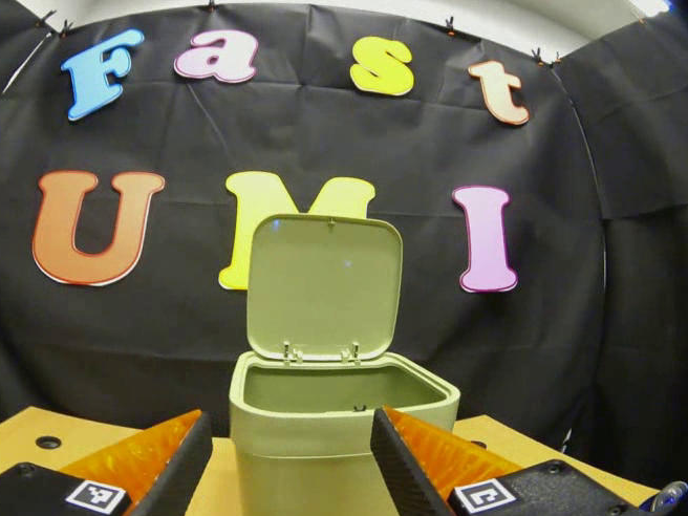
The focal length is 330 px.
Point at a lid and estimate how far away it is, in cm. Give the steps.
Pixel: (324, 275)
Edges: (249, 283), (398, 293)
Span in the image = sqrt((398 - 249)^2 + (293 - 283)^2) = 149 px
True span: about 17.6 cm
Distance = focal length * true span / span in the image = 330 * 17.6 / 149 = 39.0 cm
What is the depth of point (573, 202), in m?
0.669
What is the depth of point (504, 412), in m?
0.676
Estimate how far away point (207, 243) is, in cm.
67.8
